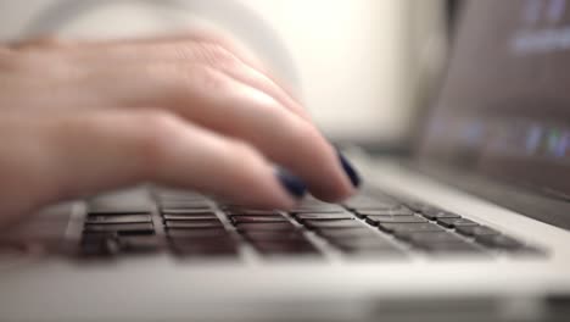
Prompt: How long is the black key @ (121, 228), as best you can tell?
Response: 1.7cm.

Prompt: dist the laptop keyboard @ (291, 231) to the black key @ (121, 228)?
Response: 4.2cm.

